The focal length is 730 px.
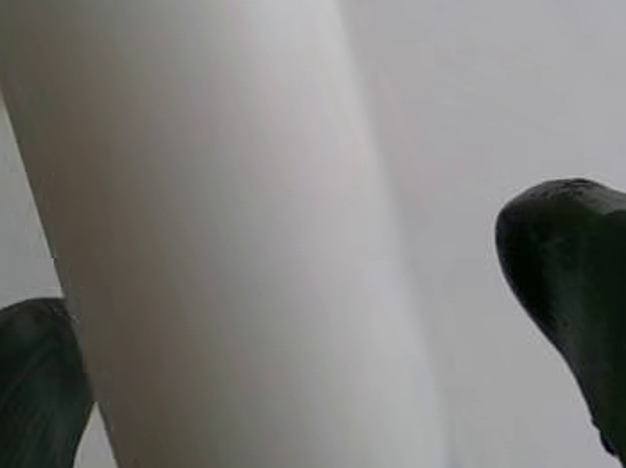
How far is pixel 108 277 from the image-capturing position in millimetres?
72

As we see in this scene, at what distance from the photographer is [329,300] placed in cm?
7.2

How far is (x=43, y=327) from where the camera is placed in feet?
0.27

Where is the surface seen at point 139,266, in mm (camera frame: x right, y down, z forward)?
(-17, 3, 70)

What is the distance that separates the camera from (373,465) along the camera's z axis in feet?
0.24

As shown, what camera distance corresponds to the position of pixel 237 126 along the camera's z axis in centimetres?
6.9

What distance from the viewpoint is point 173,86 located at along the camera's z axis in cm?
6.8

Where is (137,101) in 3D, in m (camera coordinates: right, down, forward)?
(-0.017, -0.013, 0.068)

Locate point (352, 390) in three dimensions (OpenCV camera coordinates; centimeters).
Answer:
(0.4, 1.5, 7.2)

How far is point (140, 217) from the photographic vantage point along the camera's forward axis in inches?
2.72

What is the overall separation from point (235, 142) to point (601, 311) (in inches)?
1.72

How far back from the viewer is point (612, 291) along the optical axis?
8.0 centimetres

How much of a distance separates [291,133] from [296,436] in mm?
29

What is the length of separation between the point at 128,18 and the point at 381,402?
45 mm

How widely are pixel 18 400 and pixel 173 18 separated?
0.139 ft

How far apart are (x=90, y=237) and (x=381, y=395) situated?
3.3 cm

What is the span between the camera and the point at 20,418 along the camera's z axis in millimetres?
73
